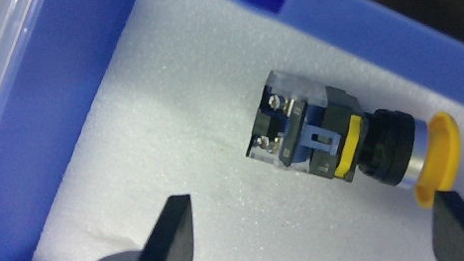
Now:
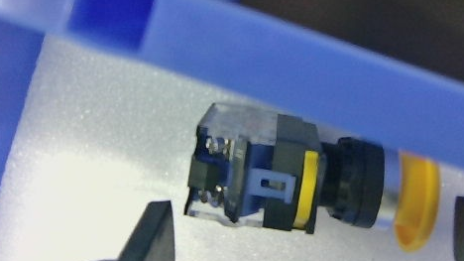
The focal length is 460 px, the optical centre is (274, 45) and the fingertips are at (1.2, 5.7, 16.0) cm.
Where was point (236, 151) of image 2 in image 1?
[294, 108]
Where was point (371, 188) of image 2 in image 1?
[401, 152]
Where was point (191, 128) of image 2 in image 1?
[251, 90]
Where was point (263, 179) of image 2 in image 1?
[313, 134]
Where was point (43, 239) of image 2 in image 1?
[115, 170]
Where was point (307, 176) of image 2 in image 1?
[351, 135]
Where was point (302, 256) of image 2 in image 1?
[332, 207]
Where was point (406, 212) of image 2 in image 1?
[428, 175]
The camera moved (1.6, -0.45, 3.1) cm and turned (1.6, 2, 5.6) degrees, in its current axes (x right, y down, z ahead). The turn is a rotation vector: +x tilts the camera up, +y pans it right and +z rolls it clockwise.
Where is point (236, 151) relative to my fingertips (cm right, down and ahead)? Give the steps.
Match in image 1: (294, 108)
Lens distortion: small
With the camera's turn undone = (294, 108) rotated by (-1.6, -2, -5.6) degrees = (285, 120)
Shift in x = 285 - 236 = 49 px
Pixels from centre = 285 - 274 = 11 px
Depth = (focal length * move right - pixels from centre * move ahead) / shift = (460 * 1.6 - 11 * 3.1) / 49 = (736 - 34.1) / 49 = 701.9 / 49 = 14.3 cm
Right of the camera = (x - centre x) * depth / focal length = (236 - 274) * 14.3 / 460 = -1.2 cm
Down from the camera = (y - centre y) * depth / focal length = (151 - 45) * 14.3 / 460 = 3.3 cm
Offset = (right, down, depth) - fingertips = (-1.2, 3.3, 14.3) - (1.2, 5.7, 16.0) = (-2.4, -2.4, -1.7) cm
If I closed now, would that point be between the fingertips? no
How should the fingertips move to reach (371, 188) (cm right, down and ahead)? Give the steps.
Match in image 1: (401, 152)
Lens distortion: small
With the camera's turn undone = (401, 152) rotated by (-1.6, -2, -5.6) degrees = (395, 152)
Shift in y = 152 - 188 = -36 px
Pixels from centre = 152 - 45 = 107 px
Depth = (focal length * move down - pixels from centre * move ahead) / shift = (460 * (-0.45) - 107 * 3.1) / (-36) = (-207 - 331.7) / (-36) = -538.7 / (-36) = 15.0 cm
Right of the camera = (x - centre x) * depth / focal length = (371 - 274) * 15.0 / 460 = 3.2 cm
Down from the camera = (y - centre y) * depth / focal length = (188 - 45) * 15.0 / 460 = 4.7 cm
Offset = (right, down, depth) - fingertips = (3.2, 4.7, 15.0) - (1.2, 5.7, 16.0) = (2.0, -1.0, -1.0) cm
If I closed now, would that point be between the fingertips? maybe
